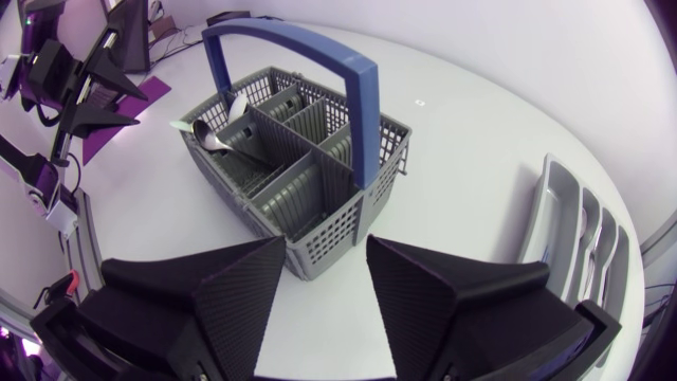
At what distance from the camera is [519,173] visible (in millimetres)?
317

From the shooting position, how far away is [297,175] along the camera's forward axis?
0.209 metres

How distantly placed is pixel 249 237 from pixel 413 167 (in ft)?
0.798

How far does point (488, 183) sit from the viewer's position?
1.013 feet

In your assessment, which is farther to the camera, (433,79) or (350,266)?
(433,79)

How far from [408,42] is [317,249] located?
2.213 ft

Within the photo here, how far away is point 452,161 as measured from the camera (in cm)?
33.9

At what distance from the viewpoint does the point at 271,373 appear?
0.181 m

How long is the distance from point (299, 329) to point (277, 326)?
2.4 cm

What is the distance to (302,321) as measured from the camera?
0.218 meters

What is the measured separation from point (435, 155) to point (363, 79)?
27.9 centimetres

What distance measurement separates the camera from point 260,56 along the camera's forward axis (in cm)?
60.0

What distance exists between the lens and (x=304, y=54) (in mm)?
125

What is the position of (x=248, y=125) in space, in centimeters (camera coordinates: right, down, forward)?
(-9.3, -6.1, 26.1)

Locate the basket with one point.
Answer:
(287, 170)

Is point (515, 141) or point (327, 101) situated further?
point (515, 141)

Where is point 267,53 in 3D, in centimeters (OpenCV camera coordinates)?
(-17.8, -36.0, 61.3)

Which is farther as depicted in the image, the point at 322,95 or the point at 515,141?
the point at 515,141
